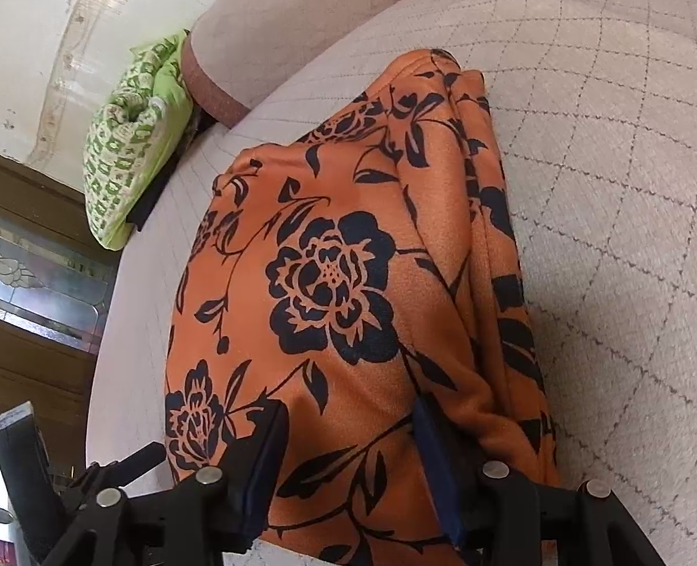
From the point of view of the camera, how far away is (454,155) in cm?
13.3

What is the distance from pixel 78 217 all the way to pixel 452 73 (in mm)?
1504

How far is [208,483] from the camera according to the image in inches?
2.68

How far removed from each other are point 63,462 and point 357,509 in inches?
52.96

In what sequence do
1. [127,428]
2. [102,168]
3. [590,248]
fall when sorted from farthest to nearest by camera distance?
1. [102,168]
2. [127,428]
3. [590,248]

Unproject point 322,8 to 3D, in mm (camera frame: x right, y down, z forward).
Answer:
(-39, -436, 431)

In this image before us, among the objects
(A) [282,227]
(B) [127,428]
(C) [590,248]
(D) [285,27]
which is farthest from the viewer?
(D) [285,27]

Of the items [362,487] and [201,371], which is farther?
[201,371]

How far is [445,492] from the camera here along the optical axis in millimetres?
72

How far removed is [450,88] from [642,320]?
0.472 feet

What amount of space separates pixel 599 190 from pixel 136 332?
23.39 inches

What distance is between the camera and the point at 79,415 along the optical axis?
3.041 feet

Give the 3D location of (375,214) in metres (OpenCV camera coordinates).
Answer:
(0.010, -0.026, 0.130)

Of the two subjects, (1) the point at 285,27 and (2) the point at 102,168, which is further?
(2) the point at 102,168

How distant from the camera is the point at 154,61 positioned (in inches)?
23.77

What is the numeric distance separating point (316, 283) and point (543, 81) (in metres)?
0.177

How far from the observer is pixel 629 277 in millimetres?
101

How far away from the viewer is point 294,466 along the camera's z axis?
111mm

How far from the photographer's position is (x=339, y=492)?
0.339 ft

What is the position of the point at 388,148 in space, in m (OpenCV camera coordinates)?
(0.018, -0.063, 0.156)

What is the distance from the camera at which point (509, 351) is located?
0.109 metres

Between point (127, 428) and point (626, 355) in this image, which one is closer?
point (626, 355)

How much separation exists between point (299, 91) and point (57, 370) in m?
1.210
